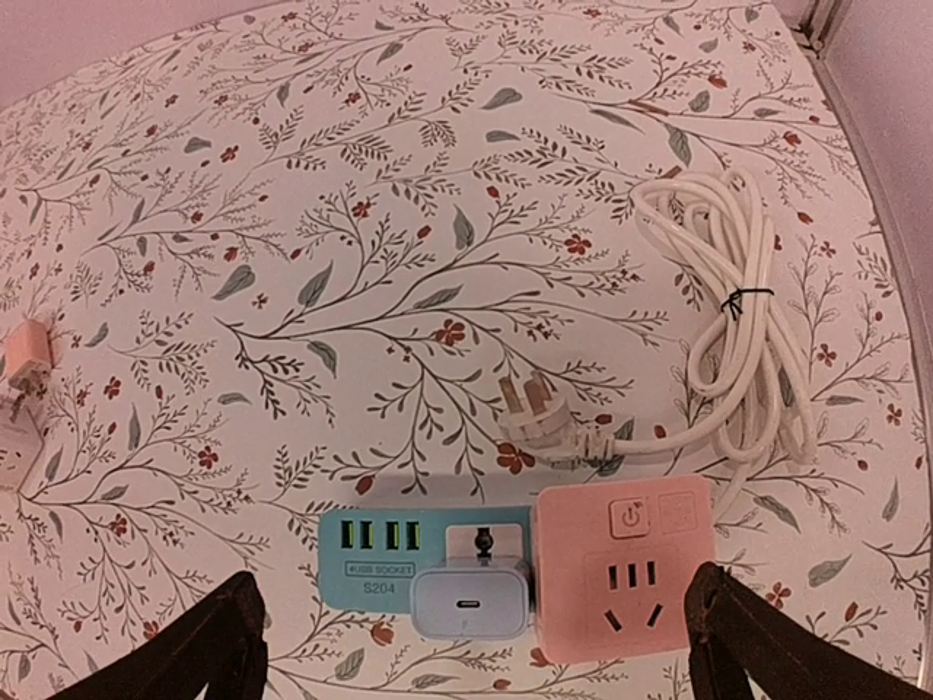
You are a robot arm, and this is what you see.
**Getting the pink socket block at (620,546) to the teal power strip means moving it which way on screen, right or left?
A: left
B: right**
A

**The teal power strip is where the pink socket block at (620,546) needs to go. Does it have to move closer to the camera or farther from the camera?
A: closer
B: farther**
B

